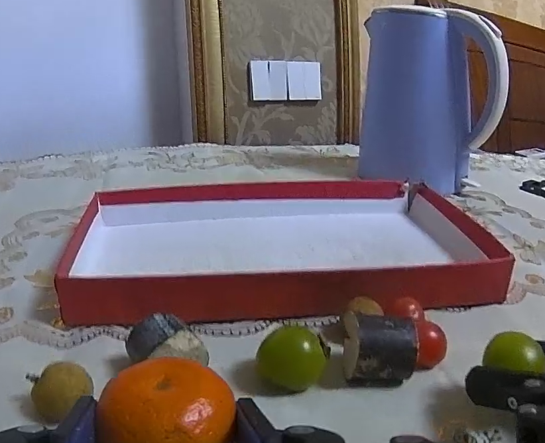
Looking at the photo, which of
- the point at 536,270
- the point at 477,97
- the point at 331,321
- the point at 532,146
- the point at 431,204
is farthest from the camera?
the point at 532,146

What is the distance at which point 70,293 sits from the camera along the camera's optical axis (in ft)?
0.90

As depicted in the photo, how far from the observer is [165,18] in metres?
1.03

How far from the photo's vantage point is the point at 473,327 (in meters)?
0.30

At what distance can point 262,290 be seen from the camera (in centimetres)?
29.2

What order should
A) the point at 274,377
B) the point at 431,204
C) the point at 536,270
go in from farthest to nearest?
the point at 431,204 > the point at 536,270 > the point at 274,377

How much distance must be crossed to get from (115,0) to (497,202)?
33.90 inches

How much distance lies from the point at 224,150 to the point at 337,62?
0.50 meters

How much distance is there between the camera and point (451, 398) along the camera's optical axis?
0.772ft

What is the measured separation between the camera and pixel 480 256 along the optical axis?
375 mm

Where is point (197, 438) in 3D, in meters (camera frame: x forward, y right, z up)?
(0.122, -0.019, -0.058)

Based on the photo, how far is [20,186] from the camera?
0.58m

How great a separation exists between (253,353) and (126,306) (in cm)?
8.1

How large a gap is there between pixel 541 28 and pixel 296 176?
4.536ft

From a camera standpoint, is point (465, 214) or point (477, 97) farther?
point (477, 97)

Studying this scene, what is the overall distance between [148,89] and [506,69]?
0.78m

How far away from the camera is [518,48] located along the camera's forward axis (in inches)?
52.68

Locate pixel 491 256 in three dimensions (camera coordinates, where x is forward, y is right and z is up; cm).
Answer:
(36.1, 17.4, -2.2)

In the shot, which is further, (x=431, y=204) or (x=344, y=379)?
(x=431, y=204)

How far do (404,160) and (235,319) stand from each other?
377mm

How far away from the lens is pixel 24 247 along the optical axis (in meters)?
0.40

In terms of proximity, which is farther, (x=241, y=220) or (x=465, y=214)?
(x=241, y=220)

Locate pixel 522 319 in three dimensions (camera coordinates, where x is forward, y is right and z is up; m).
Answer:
(0.314, 0.180, -0.062)
